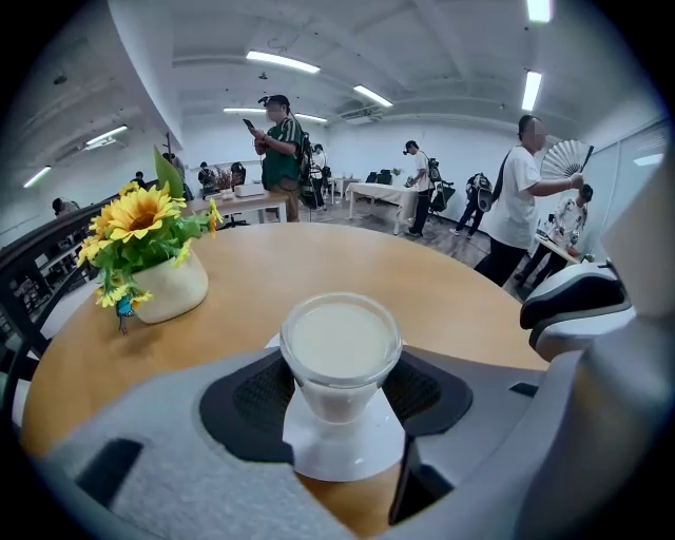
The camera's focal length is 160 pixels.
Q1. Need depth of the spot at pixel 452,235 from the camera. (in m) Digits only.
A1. 2.966

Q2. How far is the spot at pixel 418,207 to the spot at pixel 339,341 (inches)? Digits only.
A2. 122.3

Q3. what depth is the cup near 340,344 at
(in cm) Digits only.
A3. 6.9

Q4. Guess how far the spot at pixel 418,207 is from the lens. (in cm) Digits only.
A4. 258.2

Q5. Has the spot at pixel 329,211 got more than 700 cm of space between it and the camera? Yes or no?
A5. no

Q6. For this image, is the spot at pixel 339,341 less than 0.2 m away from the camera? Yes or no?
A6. yes

